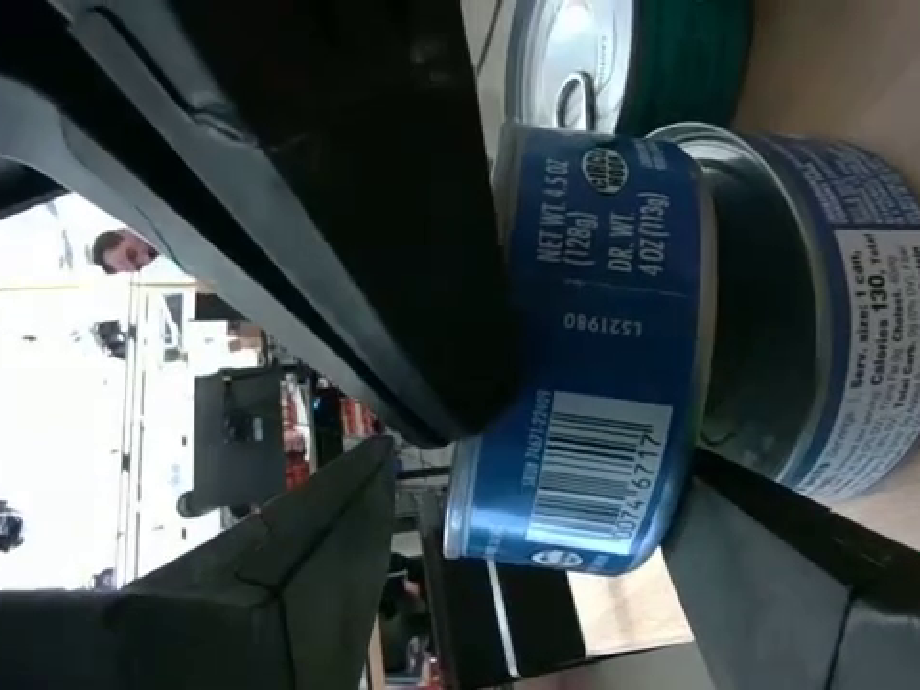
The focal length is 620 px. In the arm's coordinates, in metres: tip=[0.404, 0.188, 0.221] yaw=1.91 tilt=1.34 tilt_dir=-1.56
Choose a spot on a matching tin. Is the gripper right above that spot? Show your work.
Matching tin: pixel (827, 328)
Going straight down, the gripper lands at: (873, 439)
Error right in the picture: about 0.021 m, ignoring height (the point only appears left of the landing spot because of the viewpoint)
Error up in the picture: about 0.022 m
Picture right, in the arm's axes = (cos(yaw), sin(yaw)) = (cos(1.91), sin(1.91)) = (-0.333, 0.943)
Picture up, in the arm's axes = (-sin(yaw), cos(yaw)) = (-0.943, -0.333)
Move = error right * picture right + error up * picture up = 0.021 * (-0.333, 0.943) + 0.022 * (-0.943, -0.333) = (-0.028, 0.012) m
Target = tip + move = (0.404, 0.188) + (-0.028, 0.012) = (0.376, 0.200) m
Distance to move = sqrt((-0.028)^2 + 0.012^2) = 0.030 m
Lined up (within 0.02 m)? 0.030 >= 0.02, so no
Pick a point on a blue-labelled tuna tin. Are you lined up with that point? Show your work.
Blue-labelled tuna tin: pixel (587, 345)
Going straight down, the gripper lands at: (873, 439)
Error right in the picture: about 0.029 m, ignoring height (the point only appears left of the landing spot because of the viewpoint)
Error up in the picture: about 0.021 m
Picture right, in the arm's axes = (cos(yaw), sin(yaw)) = (cos(1.91), sin(1.91)) = (-0.333, 0.943)
Picture up, in the arm's axes = (-sin(yaw), cos(yaw)) = (-0.943, -0.333)
Move = error right * picture right + error up * picture up = 0.029 * (-0.333, 0.943) + 0.021 * (-0.943, -0.333) = (-0.029, 0.020) m
Target = tip + move = (0.404, 0.188) + (-0.029, 0.020) = (0.375, 0.208) m
Distance to move = sqrt((-0.029)^2 + 0.020^2) = 0.035 m
Lined up (within 0.02 m)? 0.035 >= 0.02, so no
